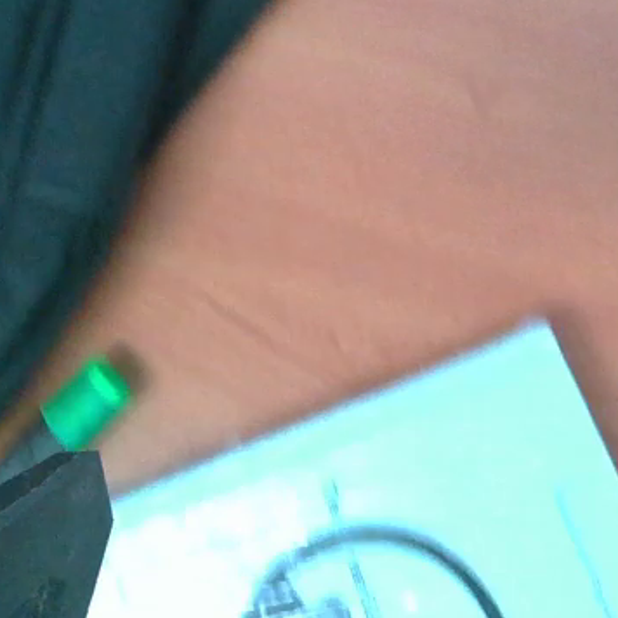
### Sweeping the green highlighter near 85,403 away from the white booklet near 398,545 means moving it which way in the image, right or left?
left

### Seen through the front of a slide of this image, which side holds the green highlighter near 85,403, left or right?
left

